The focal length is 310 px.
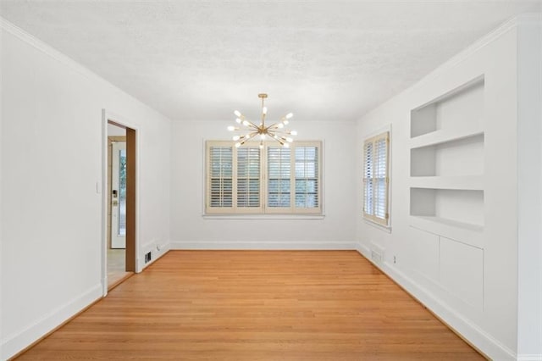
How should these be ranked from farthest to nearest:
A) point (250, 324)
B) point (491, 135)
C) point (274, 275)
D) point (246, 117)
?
point (246, 117) > point (274, 275) > point (250, 324) > point (491, 135)

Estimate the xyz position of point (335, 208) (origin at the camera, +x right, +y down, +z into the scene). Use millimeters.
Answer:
(1277, 542, 6160)

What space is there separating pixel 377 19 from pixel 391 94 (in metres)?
2.17

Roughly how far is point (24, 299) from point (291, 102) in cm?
378

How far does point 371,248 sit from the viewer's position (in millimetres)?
5242

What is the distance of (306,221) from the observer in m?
6.16

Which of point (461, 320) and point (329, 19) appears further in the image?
point (461, 320)

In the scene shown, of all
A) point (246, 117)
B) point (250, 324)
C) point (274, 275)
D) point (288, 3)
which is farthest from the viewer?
point (246, 117)

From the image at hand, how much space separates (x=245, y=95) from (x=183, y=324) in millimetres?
2878

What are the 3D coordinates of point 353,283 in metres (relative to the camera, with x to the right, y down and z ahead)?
(1.11, 1.38, 4.18)

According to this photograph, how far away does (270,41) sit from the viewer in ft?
8.54

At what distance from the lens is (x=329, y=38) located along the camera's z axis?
8.43 feet

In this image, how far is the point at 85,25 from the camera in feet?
7.83

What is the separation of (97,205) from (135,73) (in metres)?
1.55

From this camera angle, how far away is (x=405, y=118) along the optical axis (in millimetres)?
4051

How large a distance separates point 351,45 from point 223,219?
424 cm

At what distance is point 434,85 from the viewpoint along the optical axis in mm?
3359

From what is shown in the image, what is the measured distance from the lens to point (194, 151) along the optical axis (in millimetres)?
6094

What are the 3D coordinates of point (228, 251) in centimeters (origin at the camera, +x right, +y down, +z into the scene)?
(-83, 137, 605)

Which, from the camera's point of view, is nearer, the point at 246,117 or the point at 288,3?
the point at 288,3

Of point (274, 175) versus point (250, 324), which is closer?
point (250, 324)

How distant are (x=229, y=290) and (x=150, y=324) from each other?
1.12 meters

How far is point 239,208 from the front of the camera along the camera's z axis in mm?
6102
